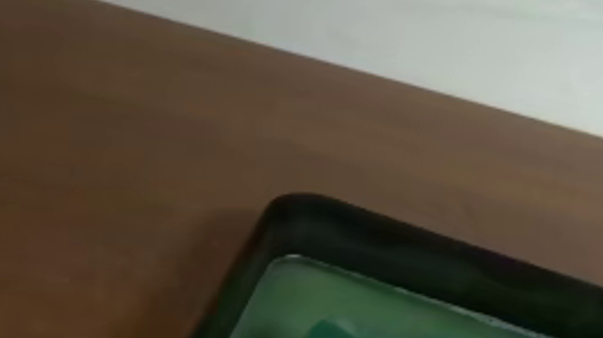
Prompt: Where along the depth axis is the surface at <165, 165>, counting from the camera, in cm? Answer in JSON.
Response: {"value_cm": 45.4}

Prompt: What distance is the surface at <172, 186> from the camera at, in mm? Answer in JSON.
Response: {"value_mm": 437}

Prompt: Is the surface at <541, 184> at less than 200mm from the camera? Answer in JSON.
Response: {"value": false}

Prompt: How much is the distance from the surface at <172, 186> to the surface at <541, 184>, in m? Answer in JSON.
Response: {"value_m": 0.263}

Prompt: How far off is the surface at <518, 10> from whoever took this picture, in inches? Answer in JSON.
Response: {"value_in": 23.0}

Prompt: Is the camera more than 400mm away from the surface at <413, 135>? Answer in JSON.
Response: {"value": true}

